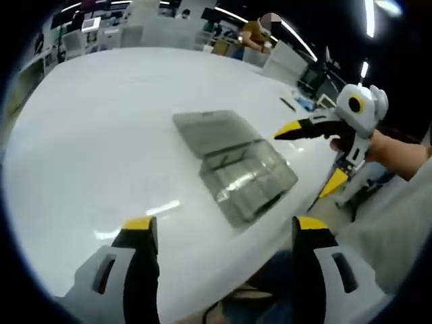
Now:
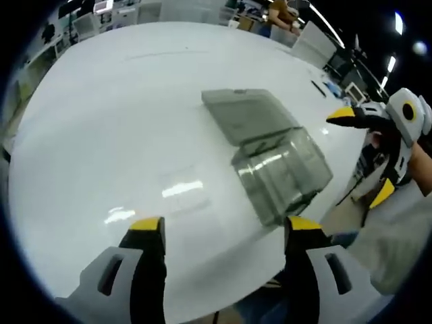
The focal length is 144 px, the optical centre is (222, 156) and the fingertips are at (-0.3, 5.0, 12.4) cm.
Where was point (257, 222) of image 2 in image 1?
[227, 225]
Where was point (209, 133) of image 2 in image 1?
[180, 151]
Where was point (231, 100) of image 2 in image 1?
[200, 121]
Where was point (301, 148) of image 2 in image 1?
[265, 158]
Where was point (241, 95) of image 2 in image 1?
[208, 117]
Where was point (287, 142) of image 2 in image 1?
[251, 154]
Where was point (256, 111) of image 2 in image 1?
[223, 129]
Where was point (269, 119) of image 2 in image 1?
[233, 135]
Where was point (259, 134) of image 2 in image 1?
[221, 148]
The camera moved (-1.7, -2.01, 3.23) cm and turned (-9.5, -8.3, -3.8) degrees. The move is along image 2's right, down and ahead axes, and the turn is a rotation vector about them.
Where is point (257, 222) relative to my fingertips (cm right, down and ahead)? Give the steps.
In image 1: (227, 225)
Lens distortion: small
Without the rotation = (227, 225) rotated by (9.5, 8.3, 3.8) degrees = (244, 199)
Disparity in y = 199 − 222 = -23 px
Pixels from centre = 199 − 156 = 43 px
Depth = (focal length × move down − pixels from centre × move ahead) / disparity = (144 × (-2.01) − 43 × 3.23) / (-23) = (-289.44 − 138.89) / (-23) = -428.33 / (-23) = 18.6 cm
Right of the camera ≈ 5.0 cm
Down from the camera ≈ 9.4 cm
From the fingertips = (right, down, depth) − fingertips = (5.0, 9.4, 18.6) − (-0.3, 5.0, 12.4) = (5.3, 4.4, 6.2) cm
Is that point where the fingertips would close? no
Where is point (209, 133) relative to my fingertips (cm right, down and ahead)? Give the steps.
In image 1: (180, 151)
Lens distortion: small
Without the rotation = (180, 151) rotated by (9.5, 8.3, 3.8) degrees = (202, 125)
Disparity in y = 125 − 133 = -8 px, too small to triangulate
Estimated depth ≈ 22.7 cm
Right of the camera ≈ -2.1 cm
Down from the camera ≈ -3.8 cm
From the fingertips = (right, down, depth) − fingertips = (-2.1, -3.8, 22.7) − (-0.3, 5.0, 12.4) = (-1.8, -8.8, 10.3) cm
Is that point where the fingertips would close? no
